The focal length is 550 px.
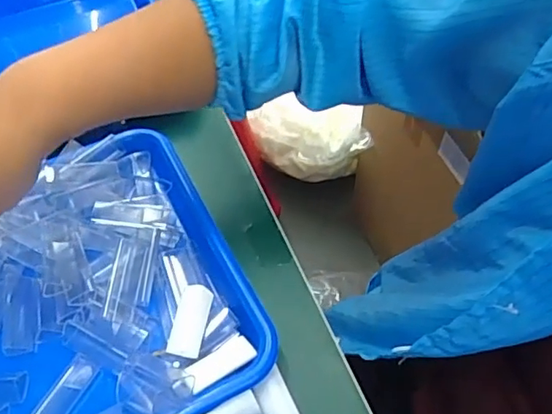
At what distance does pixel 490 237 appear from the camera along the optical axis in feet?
1.026

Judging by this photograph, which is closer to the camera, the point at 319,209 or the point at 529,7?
the point at 529,7

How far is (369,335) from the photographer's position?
0.432m

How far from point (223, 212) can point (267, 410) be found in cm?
16.1

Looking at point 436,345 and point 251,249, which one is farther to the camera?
point 251,249

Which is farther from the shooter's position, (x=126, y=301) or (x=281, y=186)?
(x=281, y=186)

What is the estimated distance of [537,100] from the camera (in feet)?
0.819

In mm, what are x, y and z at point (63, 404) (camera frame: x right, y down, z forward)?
(-137, 127, 356)

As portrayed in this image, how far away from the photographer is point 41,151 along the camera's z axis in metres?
0.335

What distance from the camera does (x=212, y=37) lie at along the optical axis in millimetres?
345

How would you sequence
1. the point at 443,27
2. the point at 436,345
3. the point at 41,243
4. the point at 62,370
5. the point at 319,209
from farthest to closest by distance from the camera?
the point at 319,209 → the point at 41,243 → the point at 62,370 → the point at 436,345 → the point at 443,27

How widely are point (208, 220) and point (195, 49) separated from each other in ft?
0.448

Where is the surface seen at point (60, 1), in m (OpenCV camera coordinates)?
(-0.242, -0.231, 0.621)

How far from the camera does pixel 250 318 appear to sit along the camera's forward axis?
371 mm

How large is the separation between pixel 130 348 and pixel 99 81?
175mm

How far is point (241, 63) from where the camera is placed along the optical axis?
34.6 cm

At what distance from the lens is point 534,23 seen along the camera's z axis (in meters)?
0.243

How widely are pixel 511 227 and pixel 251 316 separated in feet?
0.568

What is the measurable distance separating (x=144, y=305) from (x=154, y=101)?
0.142 metres

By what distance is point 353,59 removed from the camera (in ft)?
1.107

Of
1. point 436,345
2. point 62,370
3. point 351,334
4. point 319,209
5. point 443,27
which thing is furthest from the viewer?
point 319,209

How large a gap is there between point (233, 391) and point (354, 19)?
235mm

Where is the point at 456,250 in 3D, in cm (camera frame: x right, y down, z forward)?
(11.9, 2.9, 36.6)
